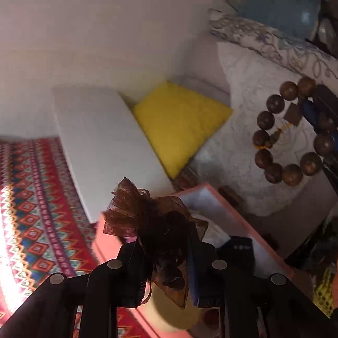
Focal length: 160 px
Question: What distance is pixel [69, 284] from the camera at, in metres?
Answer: It's 0.052 metres away.

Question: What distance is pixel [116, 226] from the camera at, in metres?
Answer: It's 0.107 metres away.

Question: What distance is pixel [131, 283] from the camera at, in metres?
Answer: It's 0.063 metres away.

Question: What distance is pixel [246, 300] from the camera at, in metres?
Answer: It's 0.044 metres away.

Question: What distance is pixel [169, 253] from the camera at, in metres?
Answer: It's 0.101 metres away.

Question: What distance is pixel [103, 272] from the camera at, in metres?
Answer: It's 0.062 metres away.

